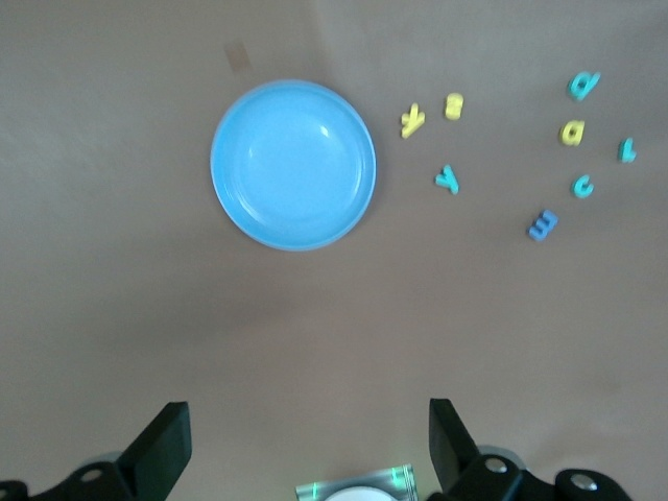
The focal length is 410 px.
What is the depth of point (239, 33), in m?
0.463
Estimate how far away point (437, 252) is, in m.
0.547
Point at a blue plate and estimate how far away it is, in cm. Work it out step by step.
Pixel: (293, 156)
Edges: (293, 80), (293, 249)
Size in pixels = 249 - 80 = 169 px
True size ≈ 20.1 cm
Depth = focal length · true size / size in pixels = 410 · 20.1 / 169 = 48.8 cm
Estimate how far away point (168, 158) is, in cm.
49.9
